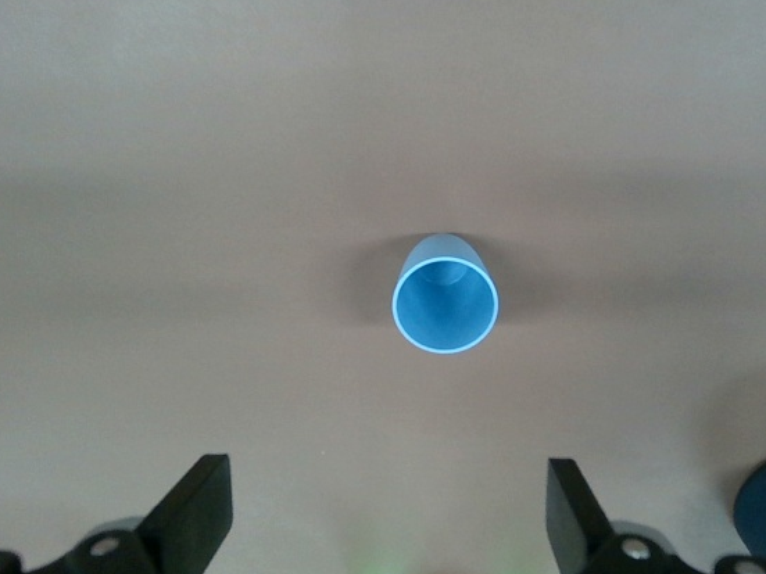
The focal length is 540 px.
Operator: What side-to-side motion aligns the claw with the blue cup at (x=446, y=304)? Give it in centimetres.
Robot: right: 2.8 centimetres
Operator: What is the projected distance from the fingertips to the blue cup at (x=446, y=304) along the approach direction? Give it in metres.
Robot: 0.312 metres
